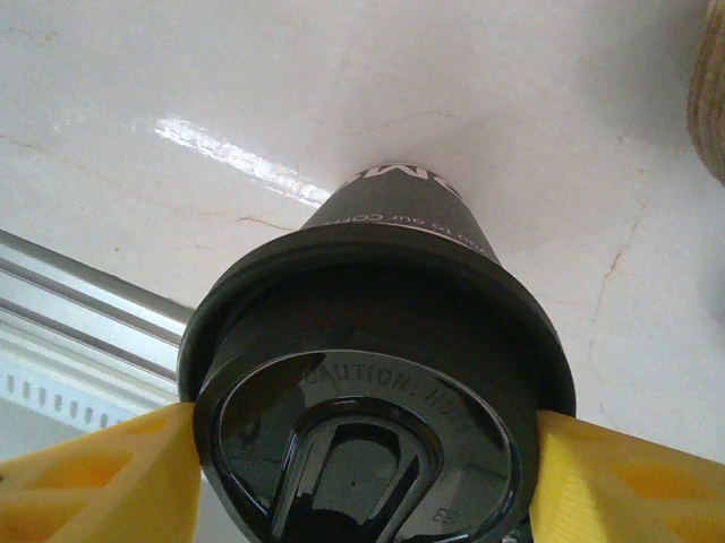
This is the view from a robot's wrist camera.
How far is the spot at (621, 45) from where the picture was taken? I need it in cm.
around 15.7 cm
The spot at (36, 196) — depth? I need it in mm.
around 221 mm
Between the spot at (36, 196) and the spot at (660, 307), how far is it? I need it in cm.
around 30.6 cm
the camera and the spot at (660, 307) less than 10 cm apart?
no
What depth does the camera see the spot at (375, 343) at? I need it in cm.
around 7.4 cm
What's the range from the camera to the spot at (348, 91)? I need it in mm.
around 177 mm
